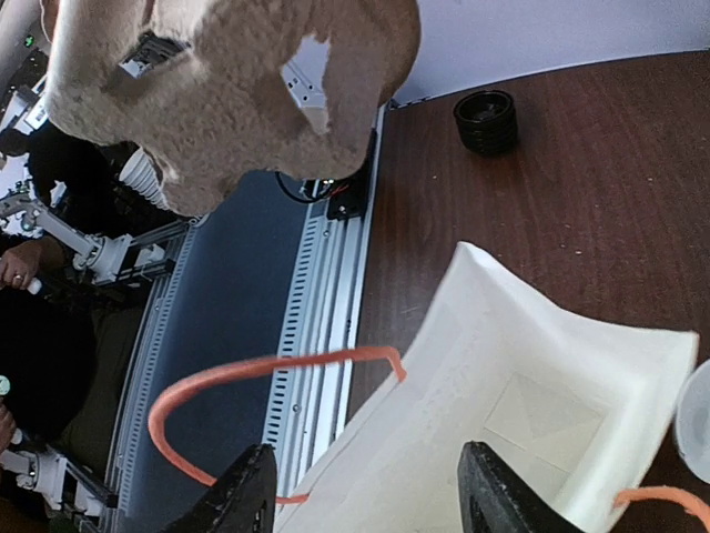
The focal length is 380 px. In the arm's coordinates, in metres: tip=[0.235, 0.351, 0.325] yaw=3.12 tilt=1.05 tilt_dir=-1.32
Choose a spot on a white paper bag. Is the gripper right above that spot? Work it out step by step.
White paper bag: pixel (570, 394)
Going straight down, the gripper lands at: (500, 466)
Offset right in the image ≈ 0.083 m
Offset up in the image ≈ 0.061 m
Image right, in the arm's axes = (cos(yaw), sin(yaw)) = (cos(3.12), sin(3.12)) = (-1.000, 0.022)
Image up, in the arm's axes = (-sin(yaw), cos(yaw)) = (-0.022, -1.000)
Move = offset right × image right + offset up × image up = 0.083 × (-1.000, 0.022) + 0.061 × (-0.022, -1.000) = (-0.084, -0.059) m
Target = tip + move = (0.235, 0.351) + (-0.084, -0.059) = (0.151, 0.292) m
Length of the move = √((-0.084)² + (-0.059)²) = 0.103 m
Lined up (within 0.02 m)? 0.103 ≥ 0.02, so no
